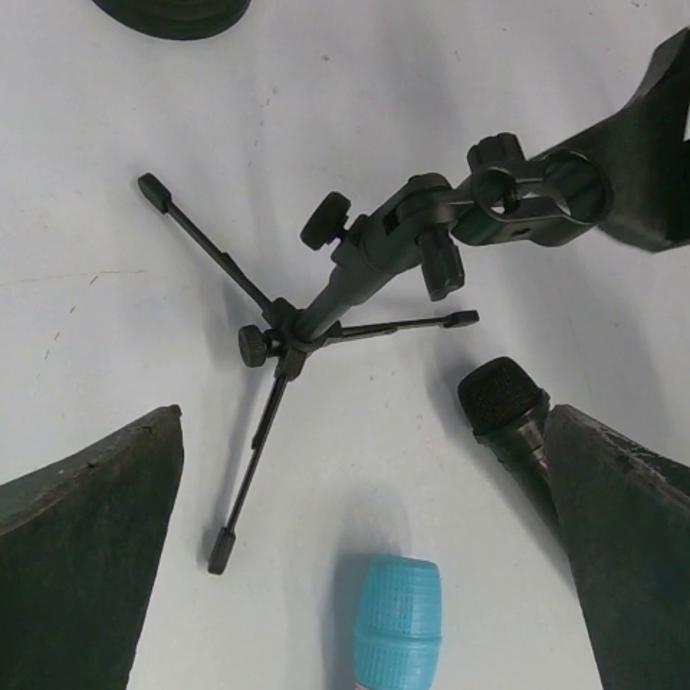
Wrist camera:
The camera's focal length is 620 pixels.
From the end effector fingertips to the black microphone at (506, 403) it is 0.215 meters.
